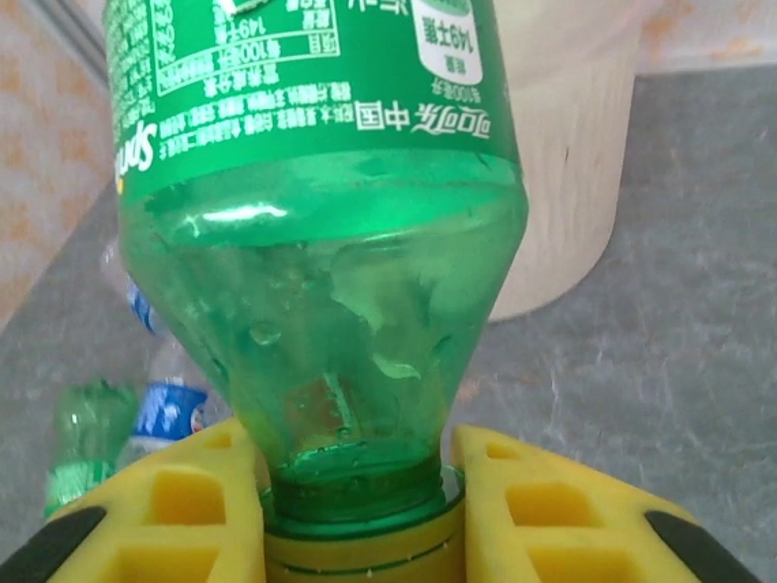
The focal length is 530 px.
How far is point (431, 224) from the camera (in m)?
0.06
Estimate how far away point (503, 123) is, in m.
0.07
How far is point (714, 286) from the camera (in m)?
0.37
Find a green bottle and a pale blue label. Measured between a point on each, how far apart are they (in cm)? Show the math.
Green bottle: at (321, 194), depth ≈ 6.0 cm
Pale blue label: at (172, 409), depth ≈ 39.4 cm
Offset across the image ≈ 18.9 cm
Depth offset = 39.4 - 6.0 = 33.4 cm
Straight-line distance = √(offset across the image² + depth offset²) = √(18.9² + 33.4²) = 38.4 cm
